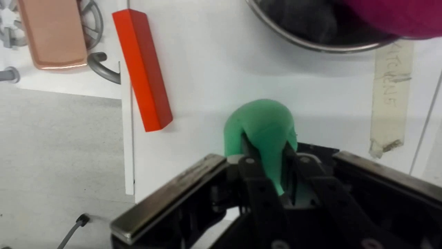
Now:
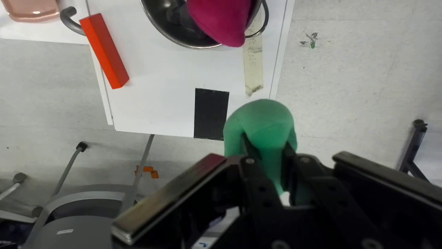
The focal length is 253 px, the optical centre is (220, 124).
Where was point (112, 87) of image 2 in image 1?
[146, 128]
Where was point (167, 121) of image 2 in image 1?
hidden
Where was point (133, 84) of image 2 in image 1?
[177, 129]
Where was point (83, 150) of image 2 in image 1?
[83, 224]
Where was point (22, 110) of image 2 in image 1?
[28, 173]
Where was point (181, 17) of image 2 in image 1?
[286, 10]
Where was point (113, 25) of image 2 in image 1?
[163, 33]
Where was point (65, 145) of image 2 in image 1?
[65, 217]
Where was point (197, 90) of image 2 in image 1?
hidden
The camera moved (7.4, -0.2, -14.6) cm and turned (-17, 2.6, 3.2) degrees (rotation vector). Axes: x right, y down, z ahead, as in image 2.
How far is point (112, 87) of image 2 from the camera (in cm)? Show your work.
Match in image 1: (146, 128)
Lens distortion: small
Without the rotation = (146, 128) rotated by (17, -2.6, -3.2) degrees = (128, 55)
Disparity in y = 55 - 87 = -32 px
Pixels from centre = 55 - 124 = -69 px
Depth = (focal length * move down - pixels from centre * move ahead) / disparity = (253 * (-0.2) - (-69) * (-14.6)) / (-32) = (-50.6 - 1007.4) / (-32) = -1058 / (-32) = 33.1 cm
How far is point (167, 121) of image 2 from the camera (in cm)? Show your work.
Match in image 1: hidden, so can't triangulate
Depth by eye ~ 39.1 cm
